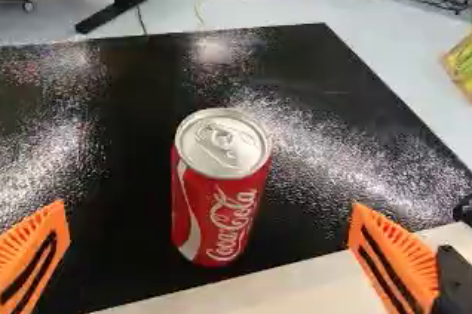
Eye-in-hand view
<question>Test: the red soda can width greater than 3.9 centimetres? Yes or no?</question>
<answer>yes</answer>
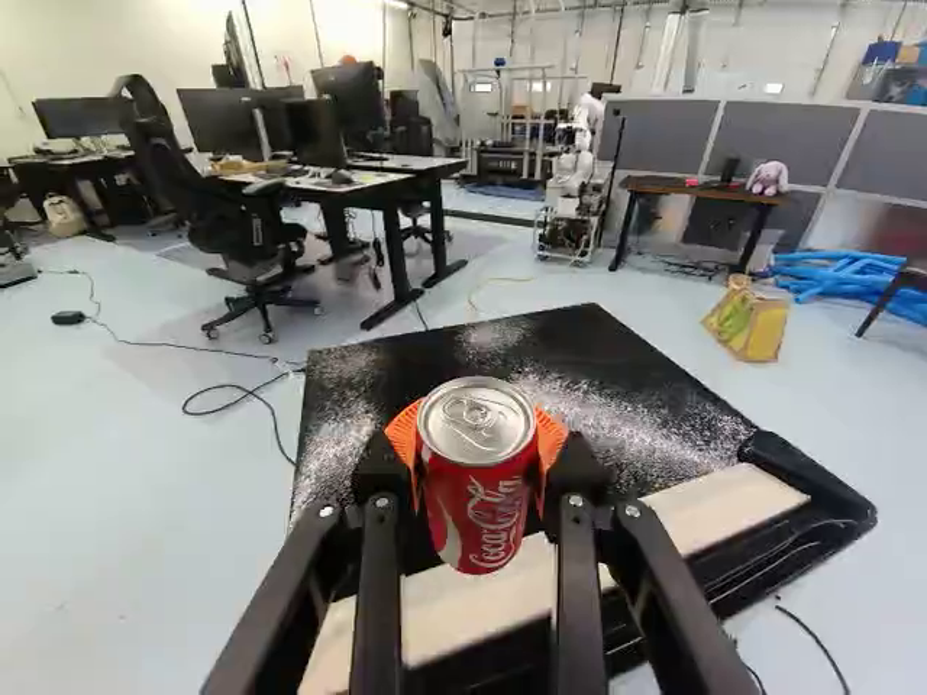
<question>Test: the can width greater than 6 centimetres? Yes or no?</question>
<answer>no</answer>
